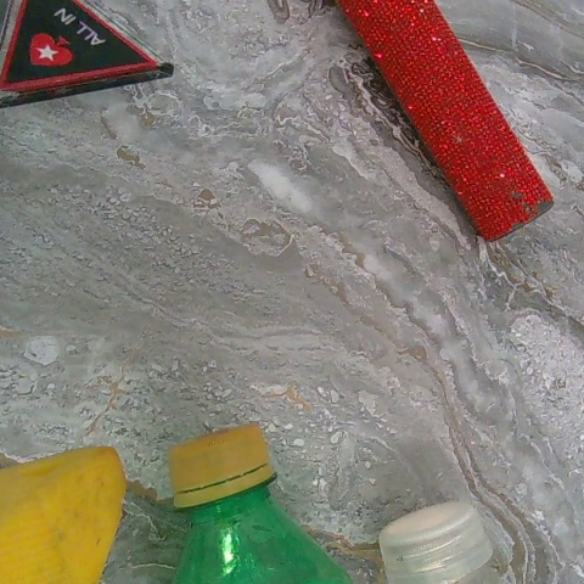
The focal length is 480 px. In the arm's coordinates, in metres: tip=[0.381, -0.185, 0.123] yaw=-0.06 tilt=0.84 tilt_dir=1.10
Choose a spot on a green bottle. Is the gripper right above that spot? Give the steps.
Green bottle: pixel (240, 542)
Going straight down, the gripper lands at: (275, 461)
Gap right in the image ≈ -0.011 m
Gap up in the image ≈ -0.022 m
Image right, in the arm's axes = (cos(yaw), sin(yaw)) = (cos(-0.06), sin(-0.06)) = (0.998, -0.060)
Image up, in the arm's axes = (-sin(yaw), cos(yaw)) = (0.060, 0.998)
Move = gap right * image right + gap up * image up = -0.011 * (0.998, -0.060) + (-0.022) * (0.060, 0.998) = (-0.012, -0.021) m
Target = tip + move = (0.381, -0.185) + (-0.012, -0.021) = (0.369, -0.206) m
Distance to move = sqrt((-0.012)^2 + (-0.021)^2) = 0.024 m
Lined up (within 0.02 m)? 0.024 >= 0.02, so no
